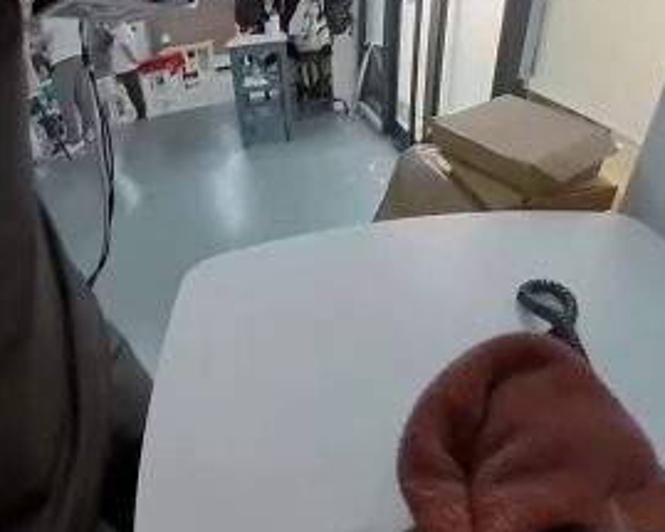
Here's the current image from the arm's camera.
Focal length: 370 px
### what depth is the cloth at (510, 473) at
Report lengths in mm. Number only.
76

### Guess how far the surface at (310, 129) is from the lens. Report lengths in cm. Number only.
343.6

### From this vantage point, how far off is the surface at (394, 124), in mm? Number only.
2904

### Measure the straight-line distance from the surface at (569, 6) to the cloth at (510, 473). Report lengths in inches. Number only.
55.5

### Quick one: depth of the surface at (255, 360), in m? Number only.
0.299

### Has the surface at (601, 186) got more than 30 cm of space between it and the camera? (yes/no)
Yes

